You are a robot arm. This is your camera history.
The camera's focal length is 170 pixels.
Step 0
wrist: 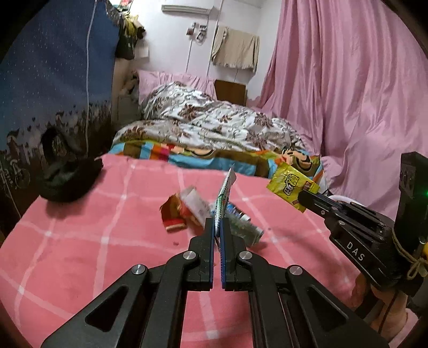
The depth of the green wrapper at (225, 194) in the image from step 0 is 137 mm.
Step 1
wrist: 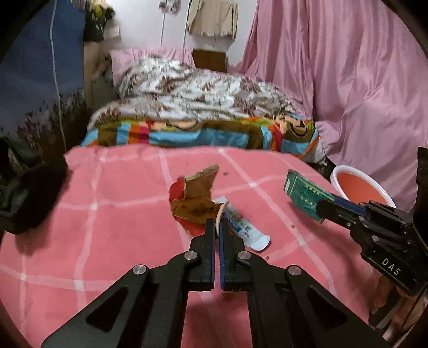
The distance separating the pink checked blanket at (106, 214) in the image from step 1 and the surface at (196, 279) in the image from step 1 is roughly 140 mm.
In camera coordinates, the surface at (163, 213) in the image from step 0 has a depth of 210 mm.
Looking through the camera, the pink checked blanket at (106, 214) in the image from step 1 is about 151 mm away.
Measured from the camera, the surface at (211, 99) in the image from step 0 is 1295 mm away.
